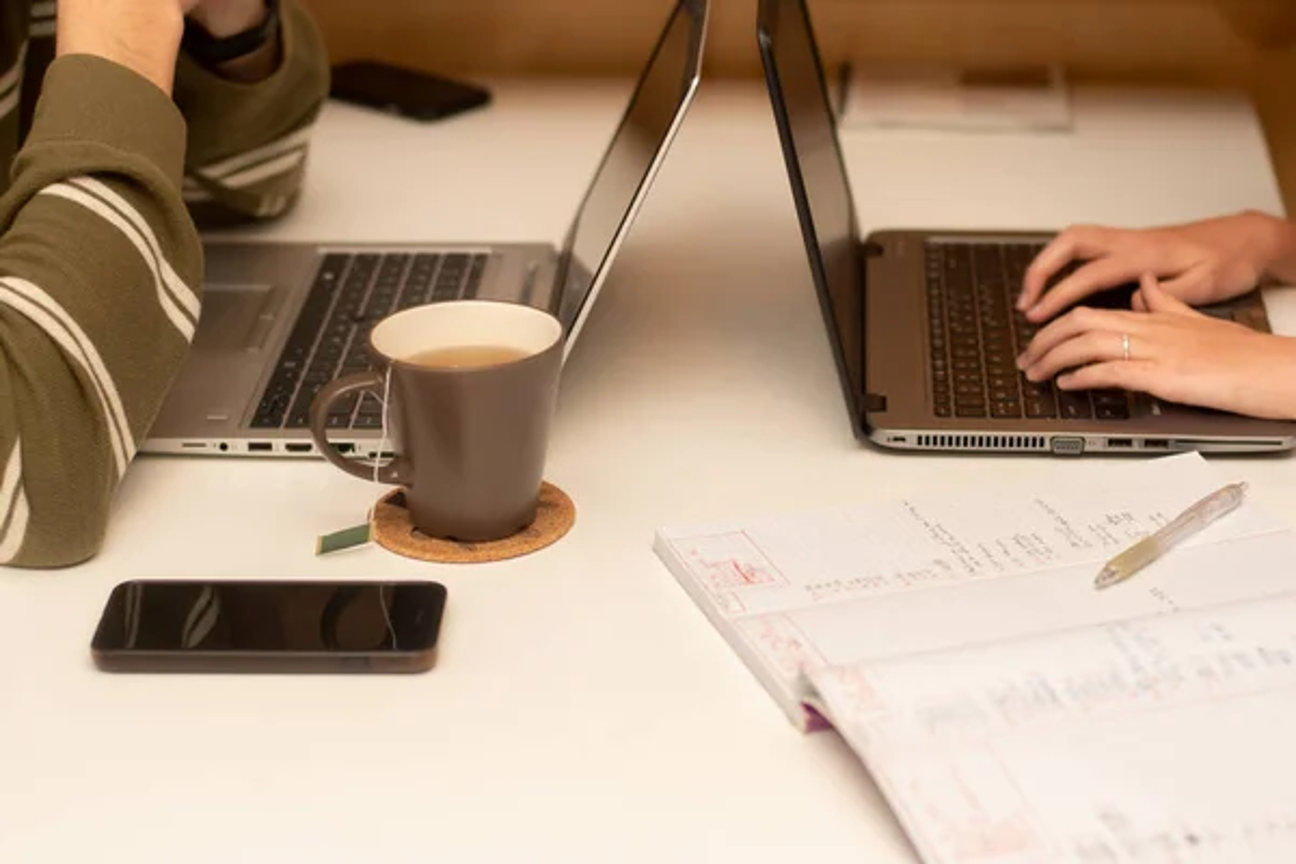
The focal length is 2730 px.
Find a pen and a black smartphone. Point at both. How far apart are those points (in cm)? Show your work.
Pen: pixel (1169, 534), depth ≈ 117.2 cm
Black smartphone: pixel (268, 627), depth ≈ 112.3 cm
Difference across the image ≈ 38.2 cm
Depth difference = 117.2 - 112.3 = 4.9 cm
Straight-line distance = √(difference across the image² + depth difference²) = √(38.2² + 4.9²) = 38.5 cm
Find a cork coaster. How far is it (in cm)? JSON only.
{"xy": [471, 551], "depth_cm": 118.4}
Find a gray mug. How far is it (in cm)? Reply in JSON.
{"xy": [459, 413], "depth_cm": 114.9}
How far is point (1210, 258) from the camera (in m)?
1.450
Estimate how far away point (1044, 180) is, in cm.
166.3
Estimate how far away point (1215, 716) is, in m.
1.047
